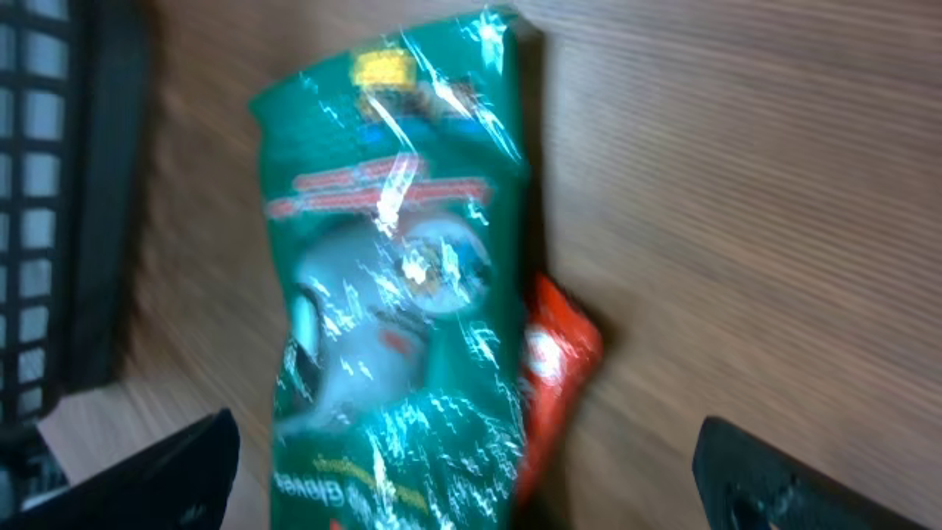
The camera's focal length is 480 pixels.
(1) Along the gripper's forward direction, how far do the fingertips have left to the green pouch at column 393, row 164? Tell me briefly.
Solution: Looks like 0.10 m.
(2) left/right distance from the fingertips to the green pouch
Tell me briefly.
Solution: For the green pouch: 0.03 m left.
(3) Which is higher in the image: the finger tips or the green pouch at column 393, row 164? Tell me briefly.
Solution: In the image, the green pouch at column 393, row 164 appears higher than the finger tips.
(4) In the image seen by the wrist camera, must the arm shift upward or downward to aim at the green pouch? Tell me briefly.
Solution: The answer is up.
